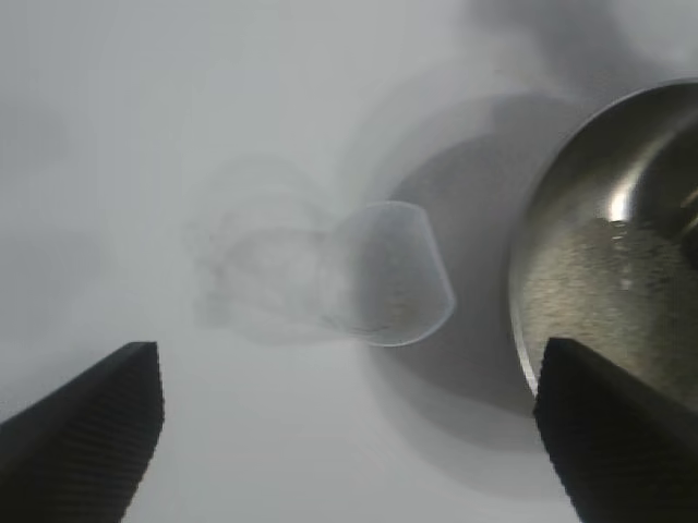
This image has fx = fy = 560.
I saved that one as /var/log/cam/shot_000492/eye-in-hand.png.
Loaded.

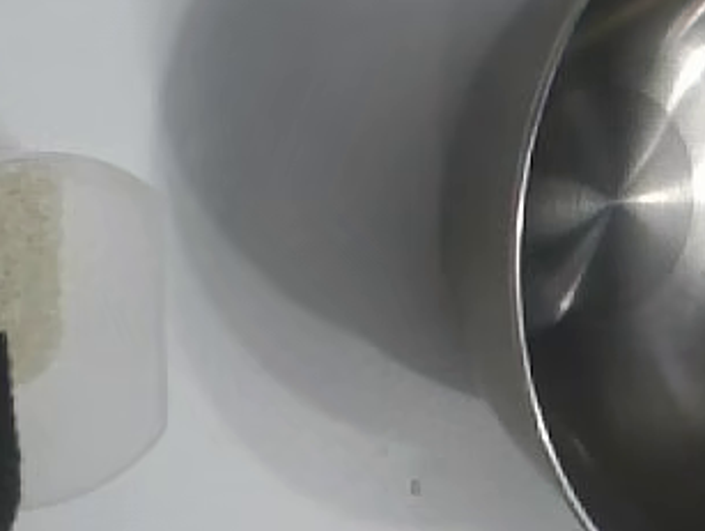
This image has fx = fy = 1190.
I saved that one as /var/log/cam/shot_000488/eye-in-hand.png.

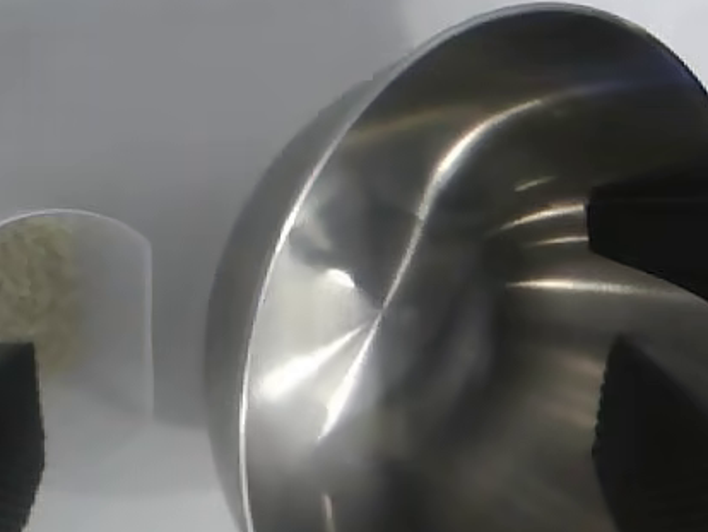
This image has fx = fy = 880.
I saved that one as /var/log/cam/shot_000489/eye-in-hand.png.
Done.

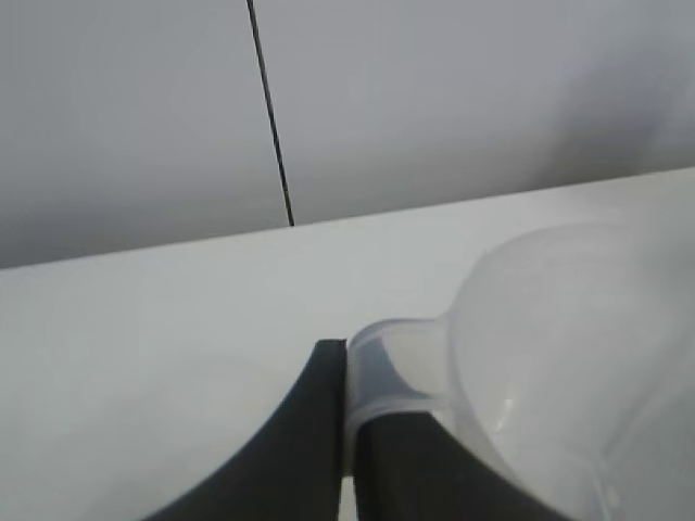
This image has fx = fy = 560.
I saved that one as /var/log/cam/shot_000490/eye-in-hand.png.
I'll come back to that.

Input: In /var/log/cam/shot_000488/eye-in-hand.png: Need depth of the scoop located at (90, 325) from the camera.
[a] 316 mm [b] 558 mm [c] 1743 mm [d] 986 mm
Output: a
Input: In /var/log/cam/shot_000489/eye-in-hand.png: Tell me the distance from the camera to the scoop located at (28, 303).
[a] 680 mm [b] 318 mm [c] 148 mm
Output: b
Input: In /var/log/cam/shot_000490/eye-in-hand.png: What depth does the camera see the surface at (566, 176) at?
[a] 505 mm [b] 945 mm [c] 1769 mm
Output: a
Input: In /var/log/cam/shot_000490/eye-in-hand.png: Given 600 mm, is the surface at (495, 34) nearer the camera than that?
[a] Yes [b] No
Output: a
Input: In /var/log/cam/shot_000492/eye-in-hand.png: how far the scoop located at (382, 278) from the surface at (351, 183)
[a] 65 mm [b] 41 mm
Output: a
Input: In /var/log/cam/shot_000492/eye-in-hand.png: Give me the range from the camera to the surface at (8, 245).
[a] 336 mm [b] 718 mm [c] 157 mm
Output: a
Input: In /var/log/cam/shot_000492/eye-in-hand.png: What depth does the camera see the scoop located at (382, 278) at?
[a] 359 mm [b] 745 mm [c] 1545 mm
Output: a
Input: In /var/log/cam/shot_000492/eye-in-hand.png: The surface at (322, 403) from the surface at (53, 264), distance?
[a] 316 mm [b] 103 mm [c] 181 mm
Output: c
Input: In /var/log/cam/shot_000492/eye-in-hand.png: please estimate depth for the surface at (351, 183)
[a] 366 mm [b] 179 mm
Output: a
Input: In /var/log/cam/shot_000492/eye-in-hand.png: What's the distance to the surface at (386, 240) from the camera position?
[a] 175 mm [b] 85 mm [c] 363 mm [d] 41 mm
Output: c
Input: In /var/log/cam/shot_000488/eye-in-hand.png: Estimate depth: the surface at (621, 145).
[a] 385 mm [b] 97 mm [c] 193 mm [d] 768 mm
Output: a
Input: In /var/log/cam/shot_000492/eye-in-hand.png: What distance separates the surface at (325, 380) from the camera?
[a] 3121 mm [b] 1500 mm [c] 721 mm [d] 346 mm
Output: d
